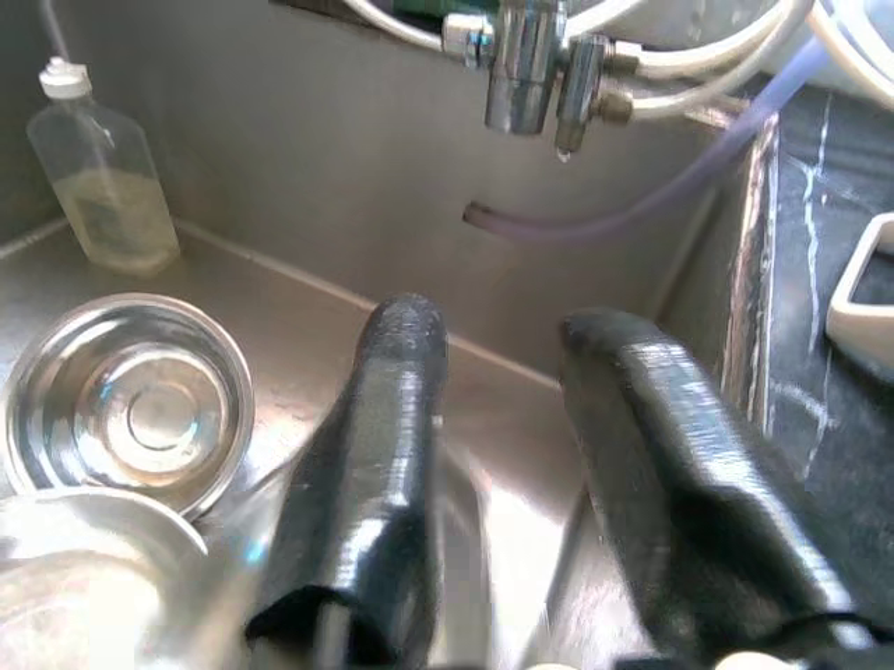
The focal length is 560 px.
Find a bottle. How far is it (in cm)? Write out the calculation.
Position in the image: (91, 150)
Endpoints: (51, 60), (151, 274)
Size in the image = sqrt((151 - 51)^2 + (274 - 60)^2) = 236 px
Actual size ≈ 17.2 cm
Depth = focal length * actual size / size in the image = 560 * 17.2 / 236 = 40.8 cm
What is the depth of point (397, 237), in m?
0.428
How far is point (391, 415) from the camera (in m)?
0.064
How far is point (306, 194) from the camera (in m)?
0.448
